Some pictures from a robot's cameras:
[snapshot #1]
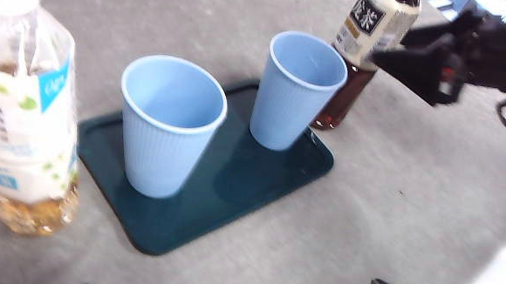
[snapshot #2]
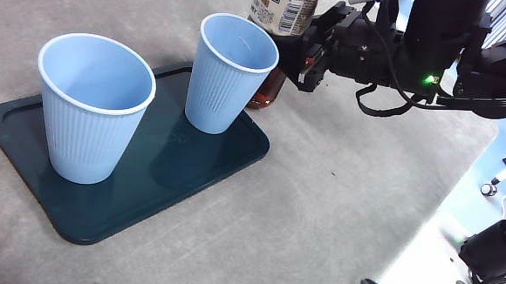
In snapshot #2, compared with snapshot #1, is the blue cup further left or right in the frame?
left
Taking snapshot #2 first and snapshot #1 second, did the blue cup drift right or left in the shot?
right
